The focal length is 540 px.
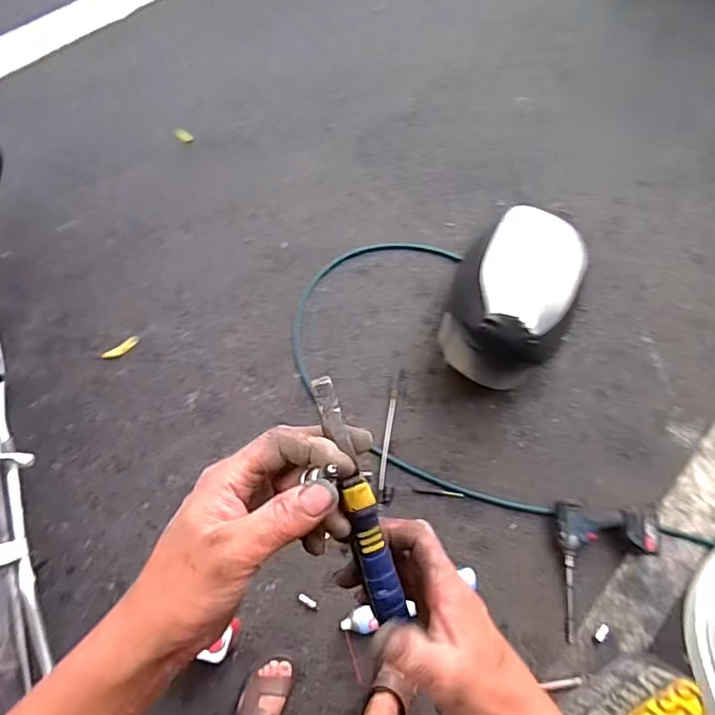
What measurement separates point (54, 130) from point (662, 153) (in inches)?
78.72

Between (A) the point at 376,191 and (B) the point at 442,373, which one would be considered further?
(A) the point at 376,191

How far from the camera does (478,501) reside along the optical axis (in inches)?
53.45

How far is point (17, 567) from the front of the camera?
100.7cm

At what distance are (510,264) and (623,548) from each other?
30.45 inches

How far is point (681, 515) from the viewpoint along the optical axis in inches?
54.44

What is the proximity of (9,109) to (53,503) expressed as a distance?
1.142m

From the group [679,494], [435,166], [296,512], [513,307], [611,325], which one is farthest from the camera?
[435,166]

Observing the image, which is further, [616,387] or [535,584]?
[616,387]

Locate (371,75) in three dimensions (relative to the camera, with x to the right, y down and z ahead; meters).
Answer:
(0.048, -0.994, 1.889)

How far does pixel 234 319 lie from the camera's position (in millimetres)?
1476

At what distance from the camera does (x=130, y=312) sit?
1.464 m

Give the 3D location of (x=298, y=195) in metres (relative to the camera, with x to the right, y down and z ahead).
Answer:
(-0.180, -0.492, 1.629)

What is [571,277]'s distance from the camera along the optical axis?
1.374 meters

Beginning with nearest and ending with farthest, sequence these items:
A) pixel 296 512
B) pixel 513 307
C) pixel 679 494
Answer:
pixel 296 512
pixel 513 307
pixel 679 494

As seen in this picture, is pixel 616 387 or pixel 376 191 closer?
pixel 616 387

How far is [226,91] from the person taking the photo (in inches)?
70.41

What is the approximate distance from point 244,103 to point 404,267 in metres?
0.790

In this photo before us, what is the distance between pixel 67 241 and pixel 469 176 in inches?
48.36

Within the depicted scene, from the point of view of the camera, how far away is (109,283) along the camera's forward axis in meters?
1.470

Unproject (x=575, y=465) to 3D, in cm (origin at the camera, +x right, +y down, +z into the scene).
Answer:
(59.7, 29.5, 146.7)

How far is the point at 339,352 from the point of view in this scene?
4.863 feet

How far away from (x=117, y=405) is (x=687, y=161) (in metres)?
2.000
